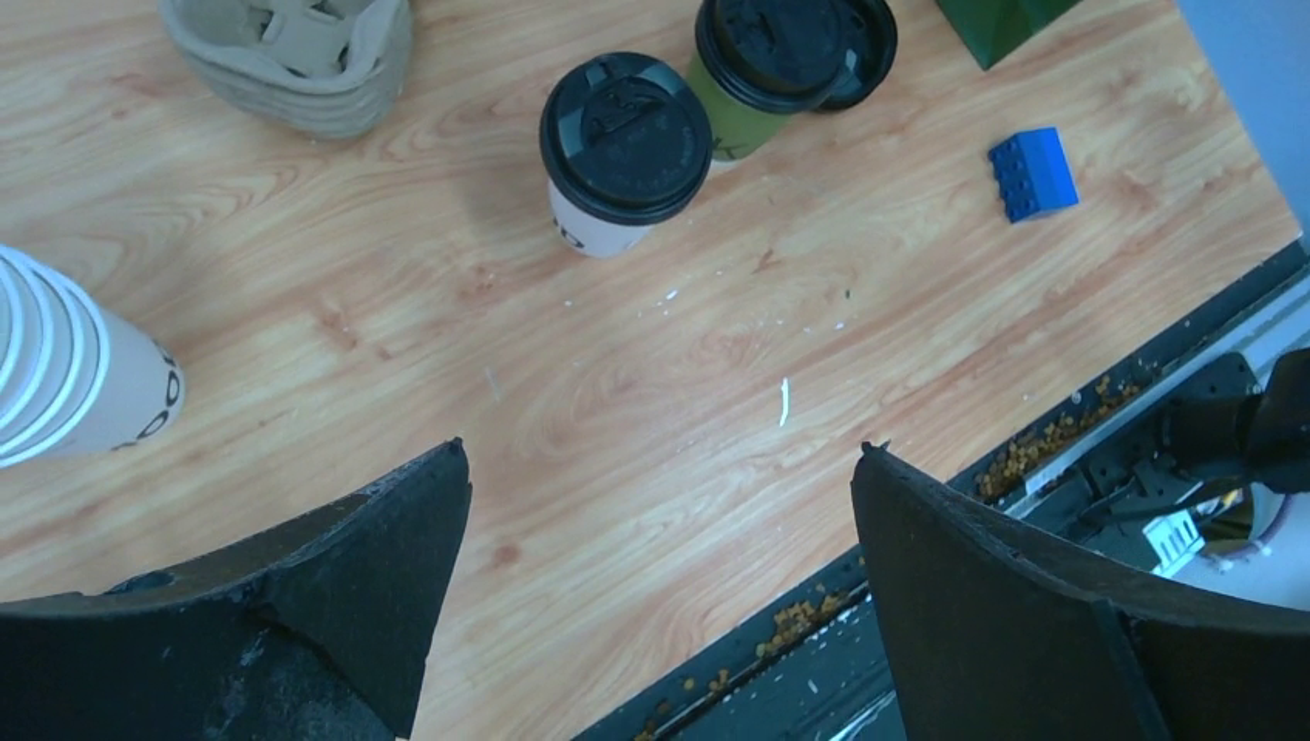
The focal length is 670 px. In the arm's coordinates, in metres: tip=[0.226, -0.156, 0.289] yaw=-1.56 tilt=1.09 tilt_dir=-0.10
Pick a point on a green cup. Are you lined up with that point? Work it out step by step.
Green cup: at (771, 62)
Where the gripper would land if lowered straight down: (560, 485)
Error right in the image ≈ 0.092 m
Error up in the image ≈ 0.223 m
Image right, in the arm's axes = (cos(yaw), sin(yaw)) = (cos(-1.56), sin(-1.56)) = (0.011, -1.000)
Image up, in the arm's axes = (-sin(yaw), cos(yaw)) = (1.000, 0.011)
Move = error right × image right + error up × image up = 0.092 × (0.011, -1.000) + 0.223 × (1.000, 0.011) = (0.224, -0.090) m
Goal = tip + move = (0.226, -0.156) + (0.224, -0.090) = (0.450, -0.246) m
Distance to move = √(0.224² + (-0.090)²) = 0.241 m
Lined up (within 0.02 m)? 0.241 ≥ 0.02, so no
